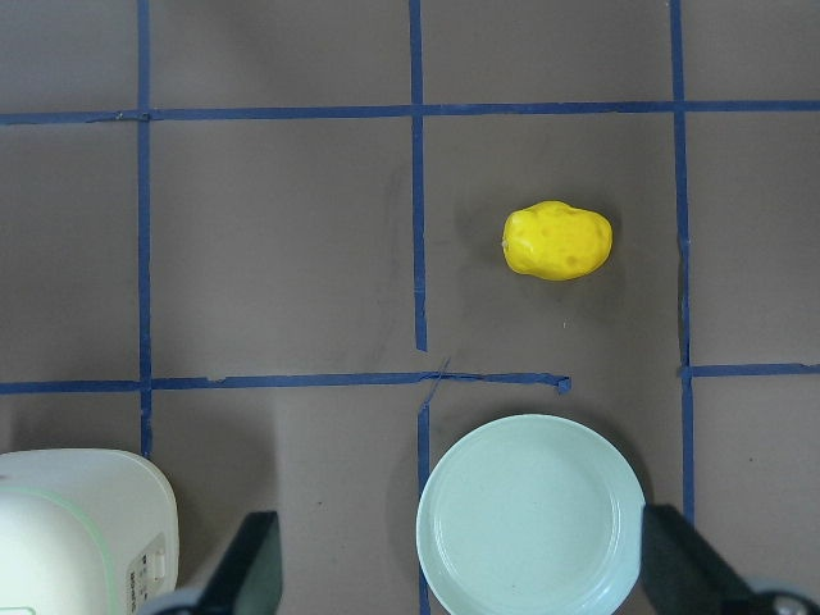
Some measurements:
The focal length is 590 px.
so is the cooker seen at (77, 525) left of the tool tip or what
Yes
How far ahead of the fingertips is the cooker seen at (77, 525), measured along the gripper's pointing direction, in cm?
20.1
